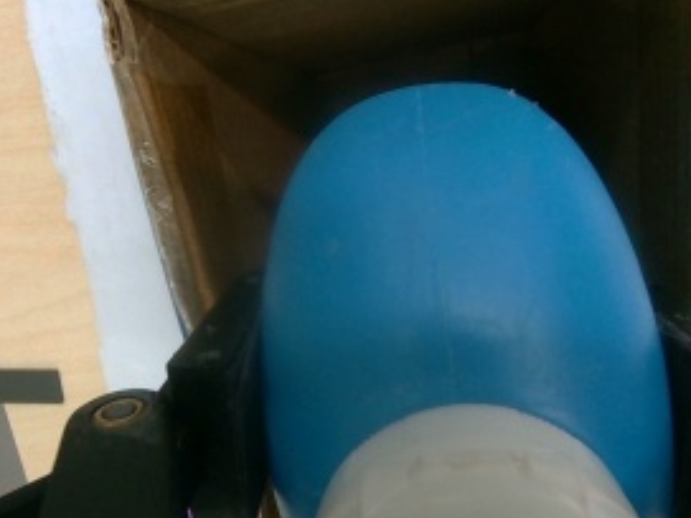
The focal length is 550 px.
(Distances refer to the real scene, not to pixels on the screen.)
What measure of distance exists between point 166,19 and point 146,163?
0.100 ft

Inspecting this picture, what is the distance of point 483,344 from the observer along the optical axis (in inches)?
2.70

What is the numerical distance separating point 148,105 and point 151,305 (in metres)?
0.208

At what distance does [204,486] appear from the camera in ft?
0.248

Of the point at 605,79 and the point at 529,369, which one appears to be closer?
the point at 529,369

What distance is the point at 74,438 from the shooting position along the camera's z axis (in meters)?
0.065

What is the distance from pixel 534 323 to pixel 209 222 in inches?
2.28

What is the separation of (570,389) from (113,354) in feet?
0.918

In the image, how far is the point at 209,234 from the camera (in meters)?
0.090

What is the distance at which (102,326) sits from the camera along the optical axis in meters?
0.299

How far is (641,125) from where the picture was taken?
115mm

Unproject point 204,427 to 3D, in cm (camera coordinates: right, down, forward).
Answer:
(-1.8, 2.2, 7.3)

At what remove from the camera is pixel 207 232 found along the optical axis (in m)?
0.094

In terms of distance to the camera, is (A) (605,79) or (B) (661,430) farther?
(A) (605,79)

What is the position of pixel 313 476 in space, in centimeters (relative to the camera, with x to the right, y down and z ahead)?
(-0.4, 2.9, 7.3)

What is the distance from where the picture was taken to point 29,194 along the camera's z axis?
30.1cm

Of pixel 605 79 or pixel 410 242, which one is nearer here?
pixel 410 242

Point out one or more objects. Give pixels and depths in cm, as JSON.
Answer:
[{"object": "blue rounded bottle", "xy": [461, 295], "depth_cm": 7.1}]
